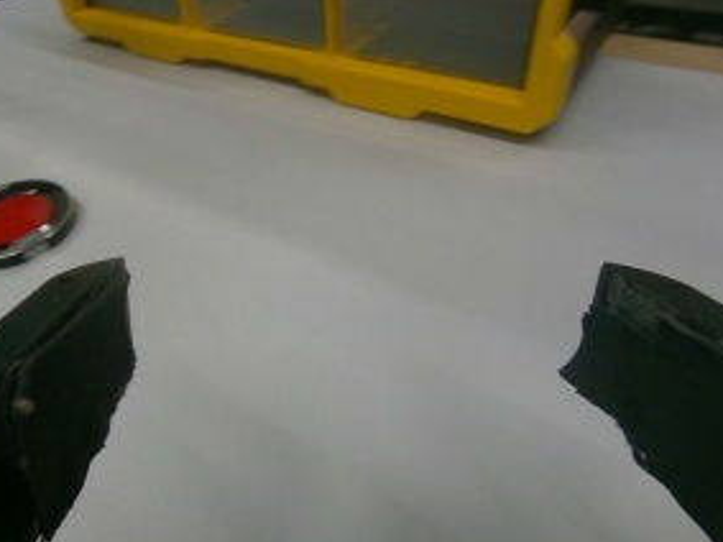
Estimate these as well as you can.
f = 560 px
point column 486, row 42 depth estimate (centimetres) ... 29
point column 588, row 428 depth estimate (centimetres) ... 18
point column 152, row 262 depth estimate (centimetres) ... 24
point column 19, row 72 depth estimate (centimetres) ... 40
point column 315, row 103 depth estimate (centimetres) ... 35
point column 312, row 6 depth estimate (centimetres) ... 32
